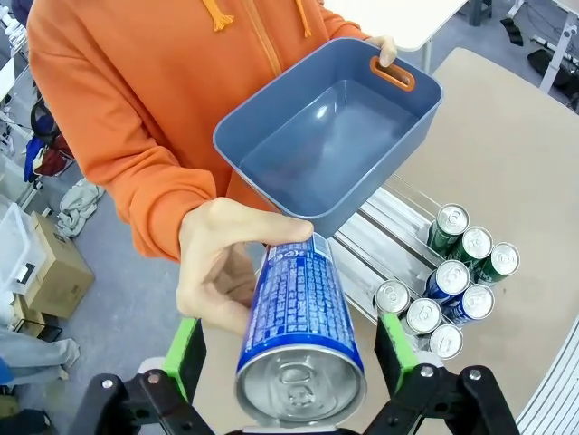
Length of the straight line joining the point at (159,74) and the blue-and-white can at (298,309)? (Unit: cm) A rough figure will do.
37 centimeters
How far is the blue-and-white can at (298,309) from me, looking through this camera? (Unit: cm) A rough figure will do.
12 centimeters
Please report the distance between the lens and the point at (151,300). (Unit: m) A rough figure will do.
1.66 meters
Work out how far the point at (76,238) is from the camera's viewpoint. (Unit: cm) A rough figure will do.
197 centimeters
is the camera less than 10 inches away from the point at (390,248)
no
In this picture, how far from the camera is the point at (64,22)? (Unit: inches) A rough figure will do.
10 inches
